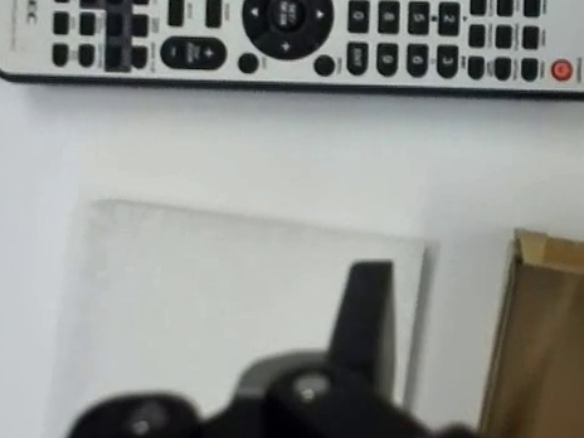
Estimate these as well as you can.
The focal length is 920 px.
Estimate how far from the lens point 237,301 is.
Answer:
329 mm.
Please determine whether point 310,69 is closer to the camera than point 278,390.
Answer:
No.
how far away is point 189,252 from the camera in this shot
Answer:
331 mm.
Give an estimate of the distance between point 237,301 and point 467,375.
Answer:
83 mm.
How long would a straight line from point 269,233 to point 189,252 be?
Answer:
29 mm.
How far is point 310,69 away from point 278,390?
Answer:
196 mm.
